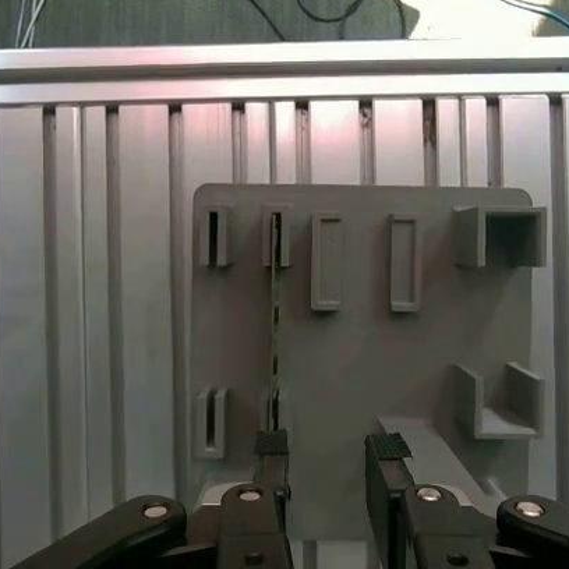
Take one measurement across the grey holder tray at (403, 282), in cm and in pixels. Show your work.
Physical span ≈ 21.4 cm
Opposite edges: (362, 537), (368, 187)
Apparent span = √((368 - 362)² + (537 - 187)²) = 350 px
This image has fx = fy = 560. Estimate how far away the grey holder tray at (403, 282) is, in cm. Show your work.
Depth = focal length · physical span / apparent span = 560 · 21.4 / 350 = 34.2 cm
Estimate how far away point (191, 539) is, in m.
0.100
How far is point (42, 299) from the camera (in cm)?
34.4
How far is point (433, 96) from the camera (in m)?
0.345
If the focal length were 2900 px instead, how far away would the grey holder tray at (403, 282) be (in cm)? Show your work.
Depth = focal length · physical span / apparent span = 2900 · 21.4 / 350 = 177.3 cm
